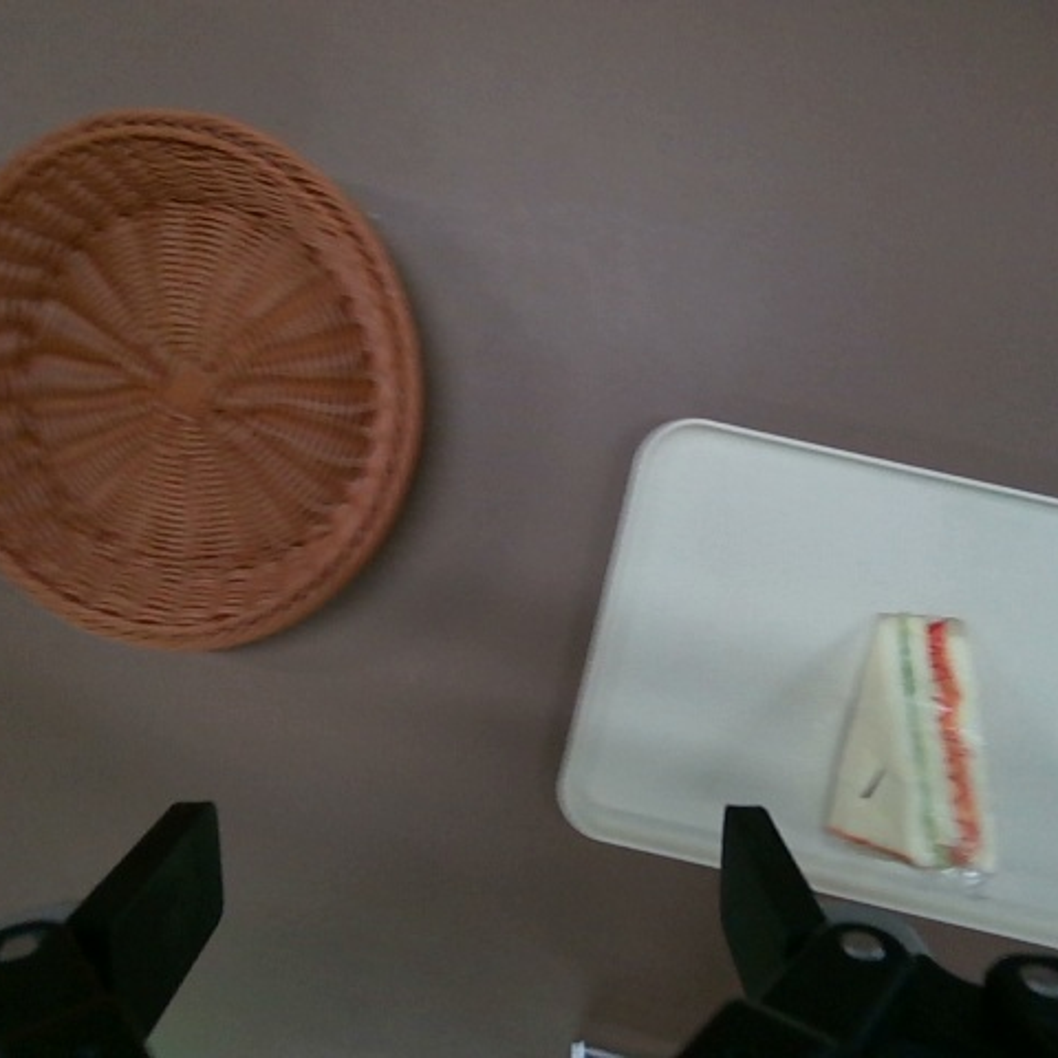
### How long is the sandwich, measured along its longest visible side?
14.1 centimetres

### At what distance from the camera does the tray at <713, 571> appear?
51.0 centimetres

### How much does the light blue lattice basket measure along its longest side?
The camera can't see the light blue lattice basket from here.

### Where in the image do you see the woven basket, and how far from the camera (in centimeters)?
<173, 408>, 51.1 centimetres

